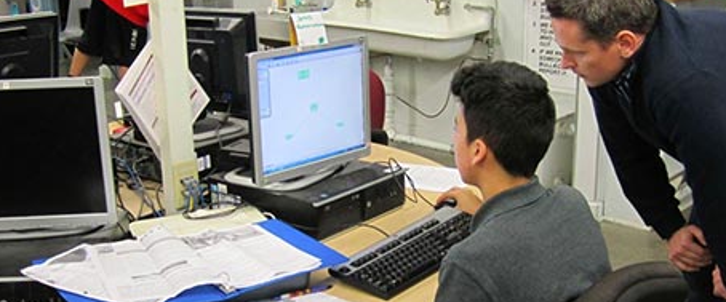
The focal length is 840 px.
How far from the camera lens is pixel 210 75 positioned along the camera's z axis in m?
2.62

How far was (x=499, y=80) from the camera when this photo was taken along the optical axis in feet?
5.10

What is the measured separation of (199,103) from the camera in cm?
228

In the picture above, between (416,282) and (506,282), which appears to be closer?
(506,282)

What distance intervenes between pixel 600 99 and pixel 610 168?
6.50ft

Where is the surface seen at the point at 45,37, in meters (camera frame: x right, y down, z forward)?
(-0.98, -0.35, 2.60)

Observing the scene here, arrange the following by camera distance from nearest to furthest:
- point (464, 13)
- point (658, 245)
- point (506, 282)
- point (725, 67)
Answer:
point (506, 282)
point (725, 67)
point (658, 245)
point (464, 13)

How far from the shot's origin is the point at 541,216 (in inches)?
58.7

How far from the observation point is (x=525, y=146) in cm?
154

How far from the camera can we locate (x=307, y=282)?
5.96 ft

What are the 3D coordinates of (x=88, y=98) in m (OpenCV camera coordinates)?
(-0.61, -0.12, 1.89)

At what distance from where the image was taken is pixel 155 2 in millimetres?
2060

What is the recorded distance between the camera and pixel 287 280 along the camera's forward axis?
176 cm

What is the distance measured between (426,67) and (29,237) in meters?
3.36

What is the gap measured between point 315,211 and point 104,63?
2.11m

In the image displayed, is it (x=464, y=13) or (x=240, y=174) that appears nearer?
(x=240, y=174)

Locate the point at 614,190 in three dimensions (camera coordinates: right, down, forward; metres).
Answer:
(1.18, 0.19, 3.94)

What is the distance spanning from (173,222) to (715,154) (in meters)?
1.22

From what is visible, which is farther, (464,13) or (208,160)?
(464,13)

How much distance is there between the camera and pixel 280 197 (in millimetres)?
2118

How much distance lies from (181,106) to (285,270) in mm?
614

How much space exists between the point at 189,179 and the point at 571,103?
94.9 inches

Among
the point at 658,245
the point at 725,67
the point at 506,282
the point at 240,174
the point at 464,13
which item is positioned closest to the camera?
the point at 506,282
